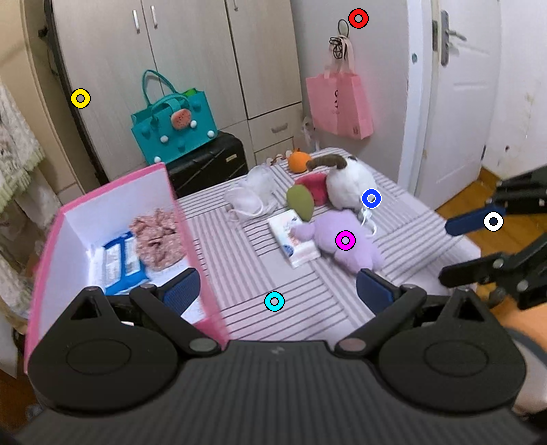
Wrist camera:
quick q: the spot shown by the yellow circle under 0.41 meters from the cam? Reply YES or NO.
NO.
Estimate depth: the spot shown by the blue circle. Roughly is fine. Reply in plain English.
I'd say 0.37 meters.
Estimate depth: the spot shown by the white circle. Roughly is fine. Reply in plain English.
The camera is 0.15 meters from the spot shown by the white circle.
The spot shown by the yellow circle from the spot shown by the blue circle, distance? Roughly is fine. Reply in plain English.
I'd say 1.03 meters.
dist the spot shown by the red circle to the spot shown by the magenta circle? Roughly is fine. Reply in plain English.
Looks like 0.92 meters.
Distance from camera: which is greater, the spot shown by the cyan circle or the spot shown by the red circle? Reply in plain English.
Probably the spot shown by the red circle.
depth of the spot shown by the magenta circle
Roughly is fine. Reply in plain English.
It's roughly 0.30 meters from the lens.
